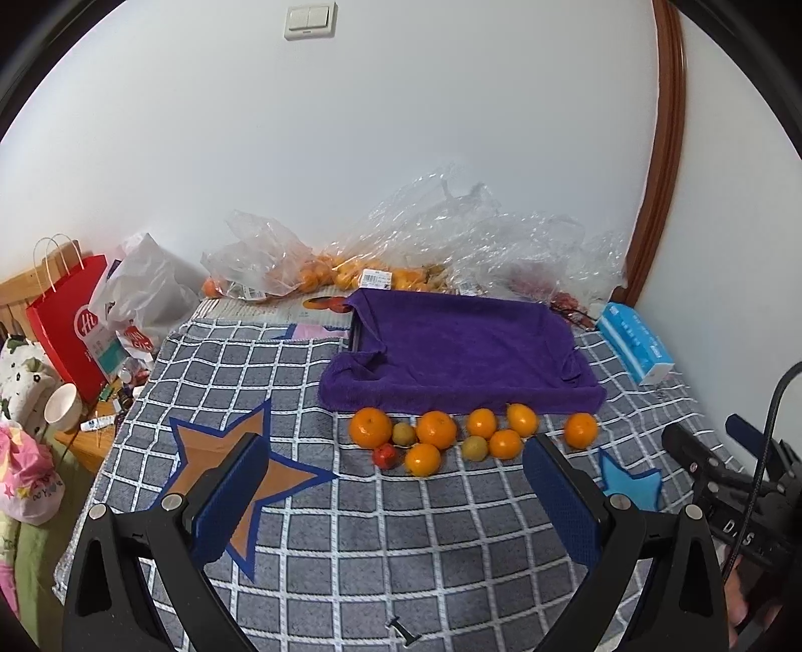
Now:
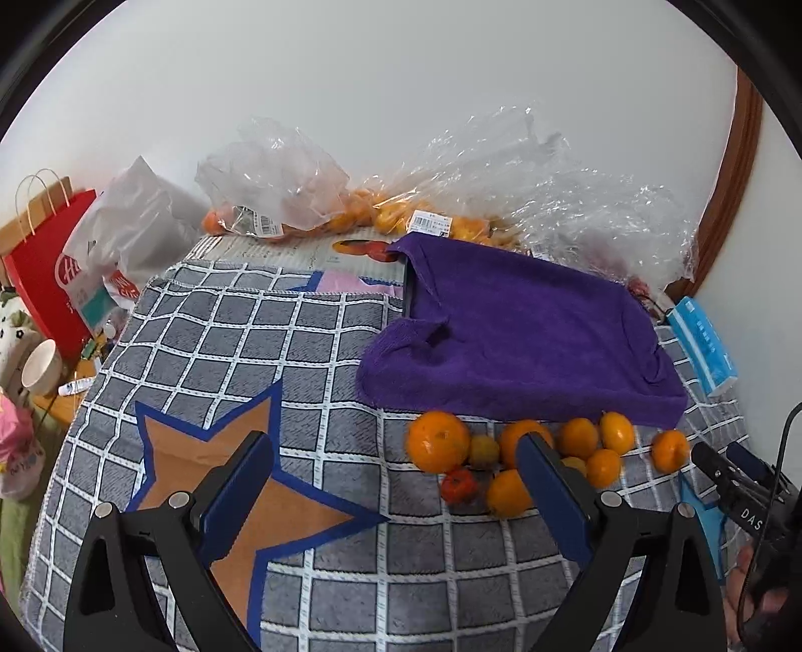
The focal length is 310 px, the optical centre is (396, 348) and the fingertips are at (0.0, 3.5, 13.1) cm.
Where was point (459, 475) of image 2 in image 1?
[386, 449]
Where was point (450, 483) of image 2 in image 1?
[379, 454]
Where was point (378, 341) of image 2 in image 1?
[329, 367]
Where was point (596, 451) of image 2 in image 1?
[496, 431]
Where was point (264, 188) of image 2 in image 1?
[248, 267]
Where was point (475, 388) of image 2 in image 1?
[396, 393]
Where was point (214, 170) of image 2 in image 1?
[214, 259]
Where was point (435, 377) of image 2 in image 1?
[367, 387]
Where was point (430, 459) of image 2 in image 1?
[364, 437]
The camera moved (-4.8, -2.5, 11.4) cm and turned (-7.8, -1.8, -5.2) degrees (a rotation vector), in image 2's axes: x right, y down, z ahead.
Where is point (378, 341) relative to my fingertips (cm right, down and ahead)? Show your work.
Same point in image 1: (329, 367)
Lens distortion: small
Corrected for the turn = (329, 367) rotated by (7.8, 1.8, 5.2) degrees = (339, 319)
Parallax in x = 339 - 378 = -39 px
Pixels from centre = 339 - 396 = -57 px
Depth = (focal length × move right - pixels from centre × move ahead) / parallax = (310 × (-4.8) - (-57) × 11.4) / (-39) = (-1488 - (-649.8)) / (-39) = -838.2 / (-39) = 21.5 cm
Right of the camera = (x - centre x) × depth / focal length = (378 - 396) × 21.5 / 310 = -1.2 cm
Down from the camera = (y - centre y) × depth / focal length = (341 - 348) × 21.5 / 310 = -0.5 cm
From the fingertips = (right, down, depth) - fingertips = (-1.2, -0.5, 21.5) - (0.0, 3.5, 13.1) = (-1.2, -4.0, 8.4) cm
Would the fingertips close on that exact spot? no
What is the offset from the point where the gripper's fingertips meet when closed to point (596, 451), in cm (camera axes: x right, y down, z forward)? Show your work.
Same point in image 1: (496, 431)
Lens distortion: too large to triangulate
Depth ≈ 19.5 cm
Right of the camera ≈ 15.6 cm
Down from the camera ≈ 8.0 cm
From the fingertips = (right, down, depth) - fingertips = (15.6, 8.0, 19.5) - (0.0, 3.5, 13.1) = (15.6, 4.5, 6.4) cm
Would the fingertips close on that exact spot? no
